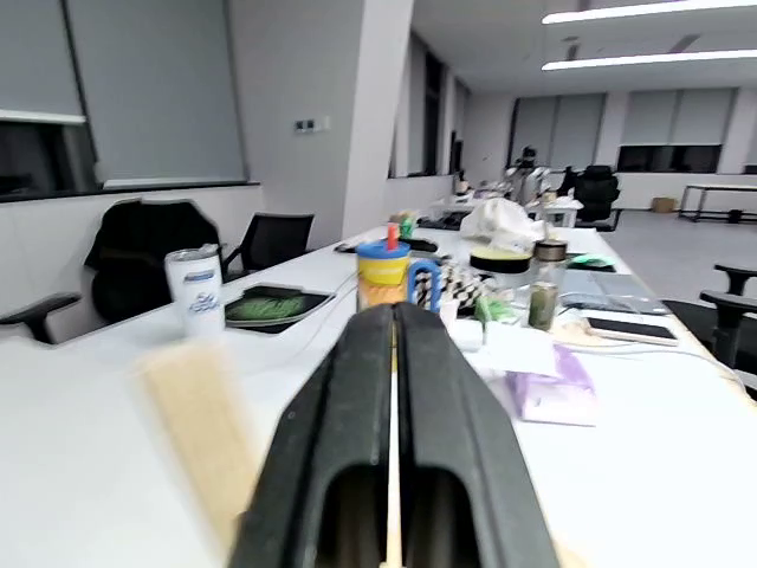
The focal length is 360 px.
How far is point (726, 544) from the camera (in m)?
0.310
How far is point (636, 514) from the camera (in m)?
0.346
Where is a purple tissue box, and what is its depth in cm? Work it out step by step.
Location: (563, 399)
Opposite edges: (521, 417), (588, 377)
Size in the image = √((588 − 521)² + (417 − 377)²) = 78 px
Real size ≈ 10.3 cm
Distance = focal length × real size ÷ size in the image = 360 × 10.3 ÷ 78 = 47.5 cm
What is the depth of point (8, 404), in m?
0.512
